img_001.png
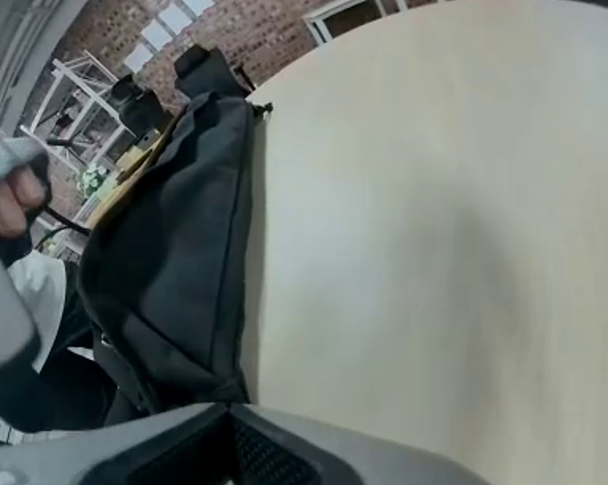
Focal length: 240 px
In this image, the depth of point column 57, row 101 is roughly 1.73 m.
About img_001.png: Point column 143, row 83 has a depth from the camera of 2.20 m.
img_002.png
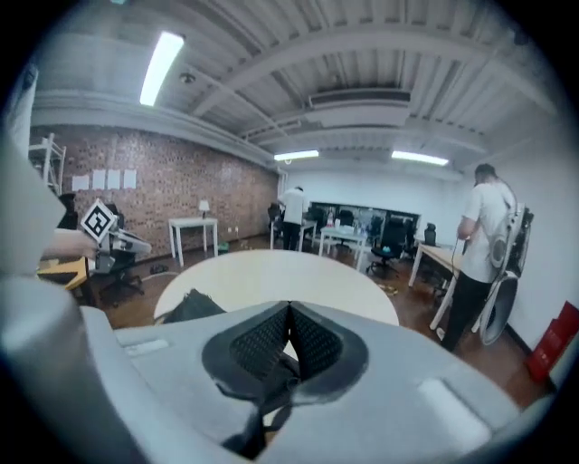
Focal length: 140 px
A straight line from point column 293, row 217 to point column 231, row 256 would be 1.90 m long.
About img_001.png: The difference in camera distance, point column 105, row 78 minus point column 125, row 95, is 0.42 m.
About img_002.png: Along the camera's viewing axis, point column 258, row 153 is 3.82 m out.
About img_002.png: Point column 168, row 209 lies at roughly 2.13 m from the camera.
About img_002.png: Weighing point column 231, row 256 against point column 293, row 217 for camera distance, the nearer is point column 231, row 256.
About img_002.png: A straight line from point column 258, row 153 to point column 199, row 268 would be 4.16 m long.
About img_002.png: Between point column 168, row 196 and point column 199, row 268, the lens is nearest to point column 199, row 268.
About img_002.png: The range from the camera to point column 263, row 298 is 0.55 m.
